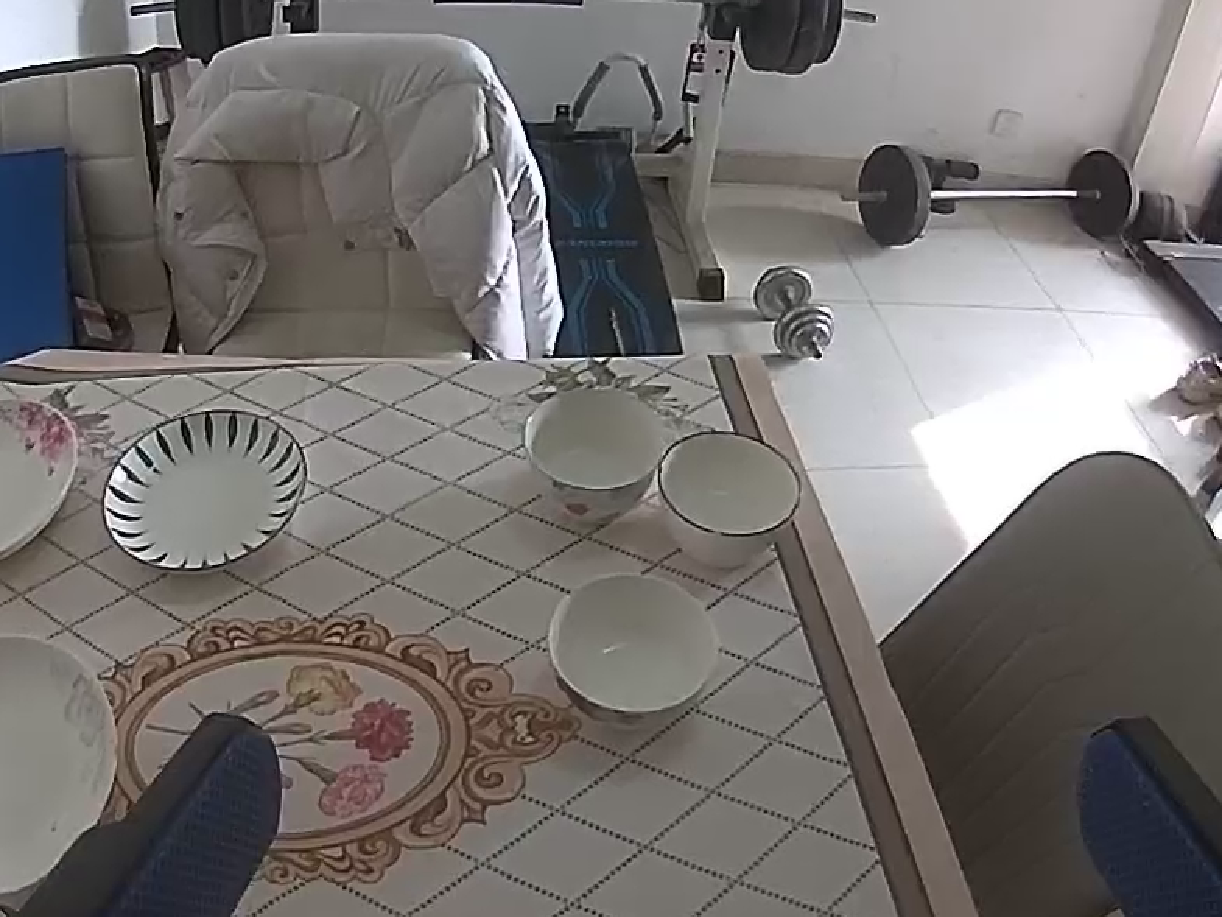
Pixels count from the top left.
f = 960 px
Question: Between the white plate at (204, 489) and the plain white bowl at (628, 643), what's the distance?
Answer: 39.3 cm

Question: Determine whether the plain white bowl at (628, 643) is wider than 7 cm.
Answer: yes

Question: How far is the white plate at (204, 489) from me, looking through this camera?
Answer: 75.6 cm

